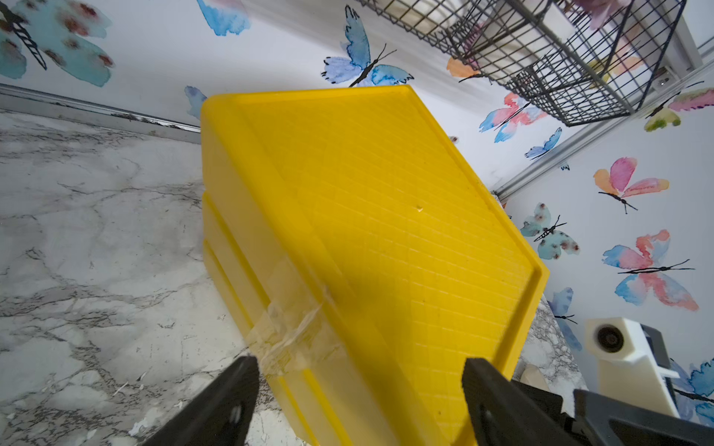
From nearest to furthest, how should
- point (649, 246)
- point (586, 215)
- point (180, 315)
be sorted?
point (180, 315) → point (649, 246) → point (586, 215)

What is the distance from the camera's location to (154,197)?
0.29 m

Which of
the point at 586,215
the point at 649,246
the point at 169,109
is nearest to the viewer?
the point at 169,109

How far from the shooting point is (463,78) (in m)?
0.42

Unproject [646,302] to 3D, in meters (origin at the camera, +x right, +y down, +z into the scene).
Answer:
(0.606, 0.147, 0.528)

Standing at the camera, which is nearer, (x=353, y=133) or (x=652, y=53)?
(x=353, y=133)

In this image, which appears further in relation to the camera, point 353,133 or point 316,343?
point 353,133

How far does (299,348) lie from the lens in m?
0.15

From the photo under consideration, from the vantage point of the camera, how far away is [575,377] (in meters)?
0.54

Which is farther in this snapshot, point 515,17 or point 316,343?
point 515,17

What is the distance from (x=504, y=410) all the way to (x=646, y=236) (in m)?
0.74

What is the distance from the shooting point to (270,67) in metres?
0.33

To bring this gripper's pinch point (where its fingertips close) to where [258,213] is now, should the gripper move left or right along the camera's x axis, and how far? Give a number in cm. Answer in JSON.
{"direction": "left", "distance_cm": 4.8}

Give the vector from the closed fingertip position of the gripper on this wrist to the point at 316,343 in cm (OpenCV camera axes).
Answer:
(-2.2, 0.4, 3.1)

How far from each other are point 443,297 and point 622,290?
687 mm

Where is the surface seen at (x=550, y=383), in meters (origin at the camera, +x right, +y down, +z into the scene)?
(0.377, 0.287, 0.493)

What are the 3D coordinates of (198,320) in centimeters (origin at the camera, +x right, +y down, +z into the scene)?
(-17.2, 9.2, 26.5)

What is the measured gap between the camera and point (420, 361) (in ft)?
0.39

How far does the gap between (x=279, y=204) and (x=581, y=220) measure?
0.78 metres

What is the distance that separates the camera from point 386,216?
0.15 m

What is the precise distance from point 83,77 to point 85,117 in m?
0.04

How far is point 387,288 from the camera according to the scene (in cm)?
12.7

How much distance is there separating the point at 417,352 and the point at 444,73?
419 millimetres

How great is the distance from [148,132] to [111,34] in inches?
3.91

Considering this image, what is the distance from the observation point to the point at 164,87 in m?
0.32

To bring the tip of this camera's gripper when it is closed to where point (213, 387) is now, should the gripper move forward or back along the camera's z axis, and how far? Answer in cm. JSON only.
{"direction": "back", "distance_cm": 2.1}

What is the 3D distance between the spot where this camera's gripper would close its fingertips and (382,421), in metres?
0.03
